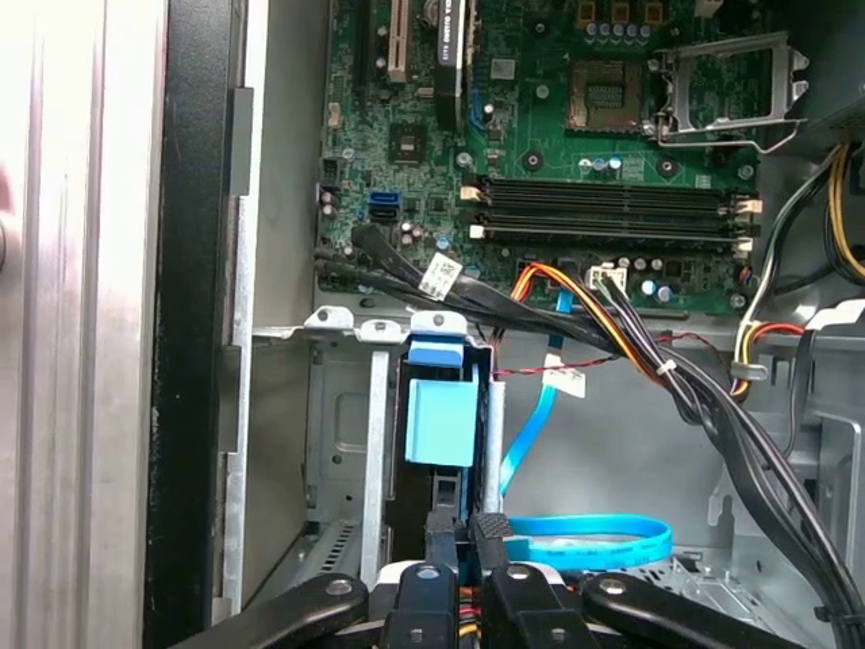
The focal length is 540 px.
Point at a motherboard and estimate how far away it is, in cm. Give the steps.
Location: (491, 125)
Opposite edges: (323, 146), (757, 159)
Apparent size = sqrt((757 - 323)^2 + (159 - 146)^2) = 434 px
Real size: about 24.3 cm
Distance = focal length * real size / apparent size = 540 * 24.3 / 434 = 30.2 cm
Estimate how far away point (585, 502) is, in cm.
32.2
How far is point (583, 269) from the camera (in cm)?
29.4
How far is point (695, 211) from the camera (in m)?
0.290
